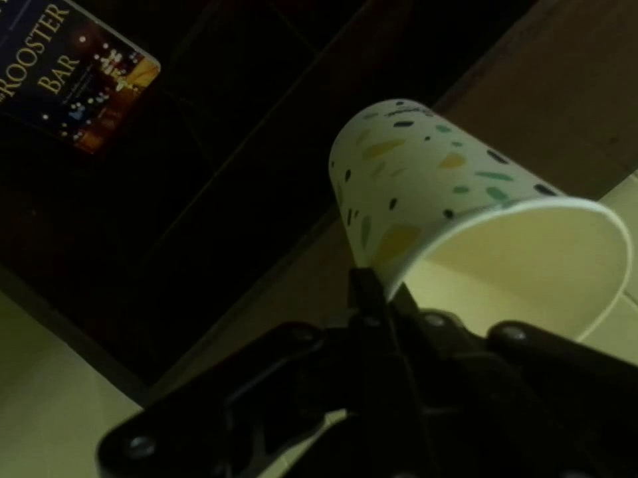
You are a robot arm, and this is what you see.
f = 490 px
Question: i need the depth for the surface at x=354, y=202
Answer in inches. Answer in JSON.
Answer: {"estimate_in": 7.7}

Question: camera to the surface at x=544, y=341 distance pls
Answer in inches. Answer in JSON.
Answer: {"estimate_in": 4.7}

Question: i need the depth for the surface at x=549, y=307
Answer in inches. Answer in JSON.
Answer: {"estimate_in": 8.0}

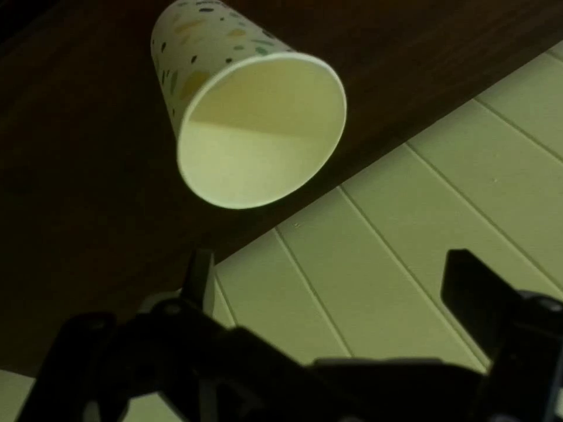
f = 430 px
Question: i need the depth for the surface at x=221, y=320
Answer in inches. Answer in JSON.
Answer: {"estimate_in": 16.7}

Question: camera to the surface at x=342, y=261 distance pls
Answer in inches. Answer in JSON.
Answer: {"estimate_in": 16.3}

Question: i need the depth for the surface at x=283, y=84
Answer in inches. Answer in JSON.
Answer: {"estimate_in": 8.8}

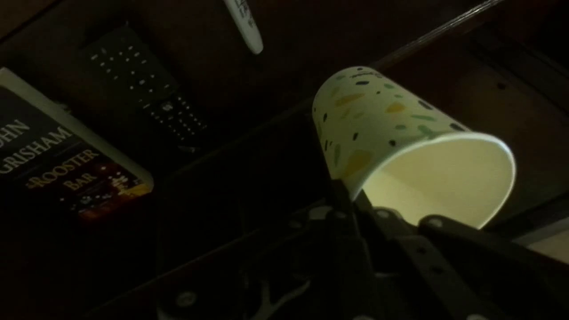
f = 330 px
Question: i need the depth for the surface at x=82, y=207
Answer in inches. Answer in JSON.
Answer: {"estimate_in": 15.9}

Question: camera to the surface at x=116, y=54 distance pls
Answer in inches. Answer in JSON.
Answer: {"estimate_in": 11.4}

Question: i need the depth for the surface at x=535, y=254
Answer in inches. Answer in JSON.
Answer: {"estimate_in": 4.0}

